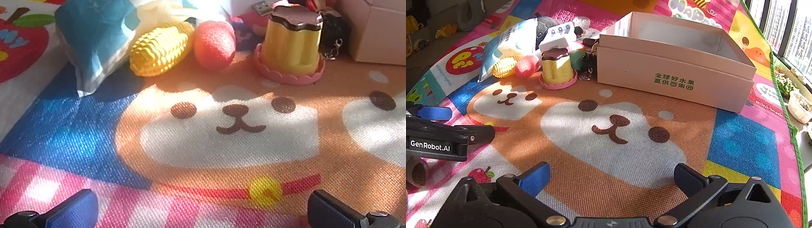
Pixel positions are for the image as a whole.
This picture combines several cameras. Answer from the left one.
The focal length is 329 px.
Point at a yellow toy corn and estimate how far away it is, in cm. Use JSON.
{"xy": [161, 49], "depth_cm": 21.5}
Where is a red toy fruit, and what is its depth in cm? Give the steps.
Location: (214, 43)
Endpoints: (214, 21), (214, 71)
Size in the image = 71 − 21 = 50 px
Physical size ≈ 3.7 cm
Distance from the camera = focal length × physical size / size in the image = 329 × 3.7 / 50 = 24.3 cm
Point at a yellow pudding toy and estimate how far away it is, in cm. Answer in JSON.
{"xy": [293, 42], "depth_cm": 21.5}
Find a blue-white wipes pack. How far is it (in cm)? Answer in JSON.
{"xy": [112, 10], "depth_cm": 21.3}
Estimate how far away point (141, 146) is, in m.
0.183
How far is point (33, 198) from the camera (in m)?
0.154
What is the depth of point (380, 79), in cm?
23.7
